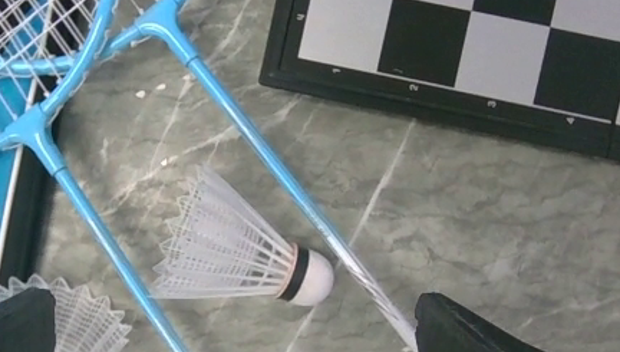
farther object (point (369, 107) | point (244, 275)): point (369, 107)
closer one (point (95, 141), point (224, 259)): point (224, 259)
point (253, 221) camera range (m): 0.27
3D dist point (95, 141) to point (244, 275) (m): 0.11
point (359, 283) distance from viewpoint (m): 0.28
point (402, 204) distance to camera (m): 0.31
